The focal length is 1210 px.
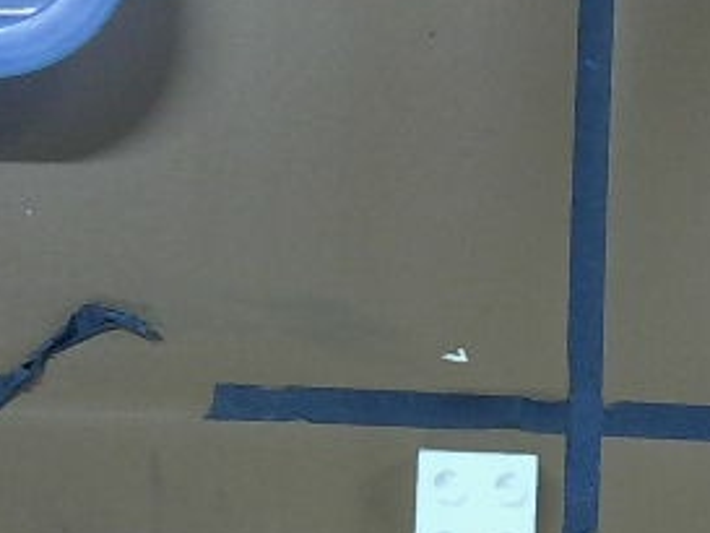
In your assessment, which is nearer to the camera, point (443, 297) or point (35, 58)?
point (35, 58)

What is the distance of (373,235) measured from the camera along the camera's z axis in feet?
1.118

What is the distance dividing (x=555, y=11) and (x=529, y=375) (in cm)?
10.3

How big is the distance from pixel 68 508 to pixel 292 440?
64mm

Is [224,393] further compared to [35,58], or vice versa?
[224,393]

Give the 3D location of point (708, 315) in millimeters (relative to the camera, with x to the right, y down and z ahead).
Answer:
(100, 14, 335)

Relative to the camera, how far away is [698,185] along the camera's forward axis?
34.0 cm

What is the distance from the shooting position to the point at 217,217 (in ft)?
1.123

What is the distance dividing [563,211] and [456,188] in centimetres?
3.1

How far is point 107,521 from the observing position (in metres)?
0.332

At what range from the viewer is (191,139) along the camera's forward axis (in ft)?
1.132

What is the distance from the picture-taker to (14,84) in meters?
0.348

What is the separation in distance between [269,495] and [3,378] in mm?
79

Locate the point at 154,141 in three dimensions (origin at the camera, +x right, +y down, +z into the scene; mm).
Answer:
(-55, -34, 345)

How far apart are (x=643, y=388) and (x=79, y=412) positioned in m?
0.157

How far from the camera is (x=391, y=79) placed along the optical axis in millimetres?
346

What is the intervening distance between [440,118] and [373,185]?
2.7 cm

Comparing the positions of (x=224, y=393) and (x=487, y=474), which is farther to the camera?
(x=224, y=393)

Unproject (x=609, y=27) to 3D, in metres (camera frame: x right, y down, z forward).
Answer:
(0.072, -0.068, 0.346)

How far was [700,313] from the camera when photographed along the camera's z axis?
13.21 inches

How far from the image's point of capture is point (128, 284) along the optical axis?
0.341 metres
